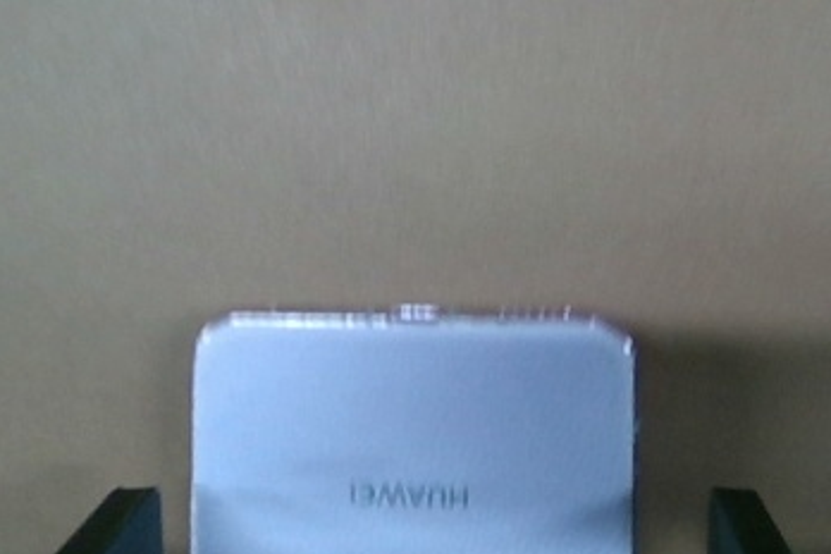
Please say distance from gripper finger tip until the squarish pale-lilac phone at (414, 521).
roughly 0.013 m
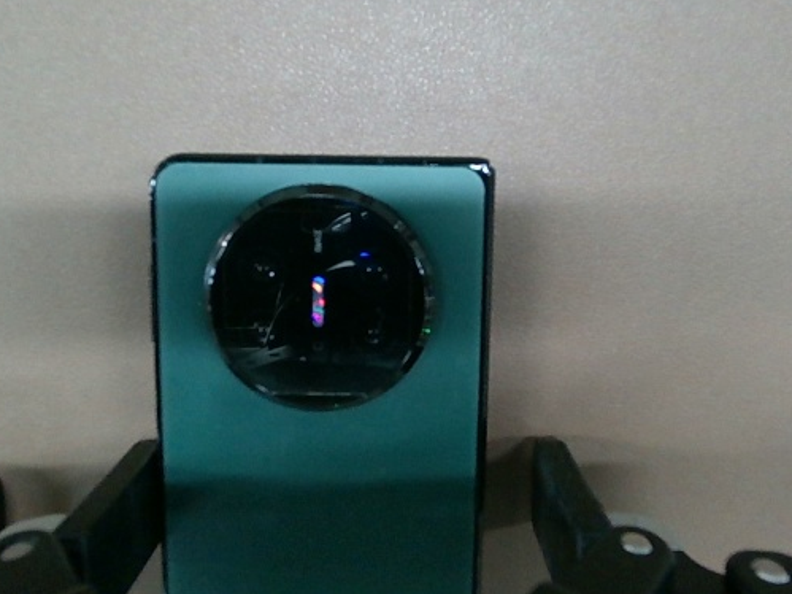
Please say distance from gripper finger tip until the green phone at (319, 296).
roughly 0.062 m
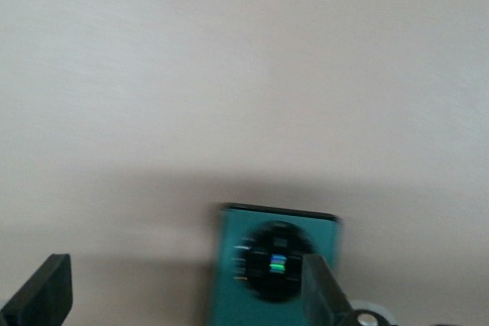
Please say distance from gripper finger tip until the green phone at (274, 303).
roughly 0.065 m
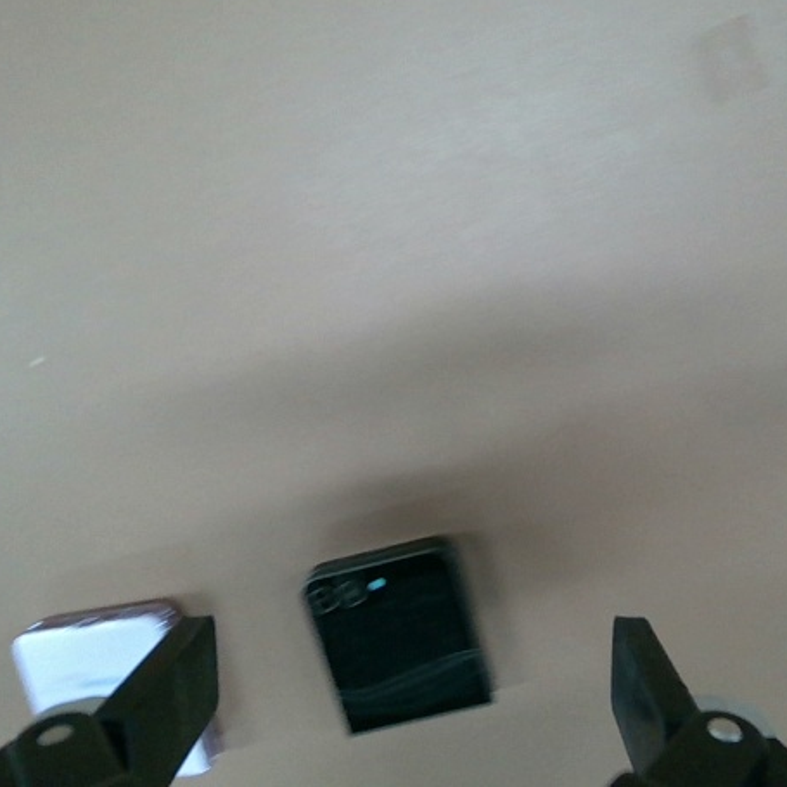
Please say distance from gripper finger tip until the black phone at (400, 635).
roughly 0.149 m
